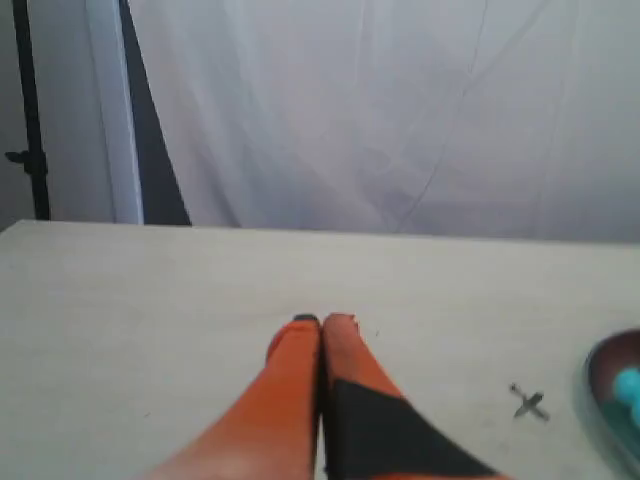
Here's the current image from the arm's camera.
### farther from camera: the surface at column 510, row 247 or the surface at column 89, row 427?
1. the surface at column 89, row 427 2. the surface at column 510, row 247
2. the surface at column 510, row 247

### distance camera the surface at column 57, row 358
1. 79.5 cm 2. 44.7 cm
2. 44.7 cm

### what depth is the surface at column 176, row 246 at
1. 94.7 cm 2. 134.9 cm 3. 46.6 cm 4. 66.4 cm
4. 66.4 cm

### Estimate how far from the lens the surface at column 534, row 434 is.
1. 22.1 cm 2. 67.6 cm 3. 12.7 cm 4. 38.7 cm
4. 38.7 cm

### The surface at column 311, row 64 is how far from the surface at column 414, row 152?
1. 21.8 cm 2. 35.5 cm
1. 21.8 cm

### Give me the depth of the surface at column 311, row 64.
1. 75.8 cm 2. 160.0 cm 3. 35.9 cm 4. 337.6 cm
1. 75.8 cm

### The surface at column 414, row 152 is how far from the camera?
1. 80.8 cm 2. 174.7 cm
1. 80.8 cm

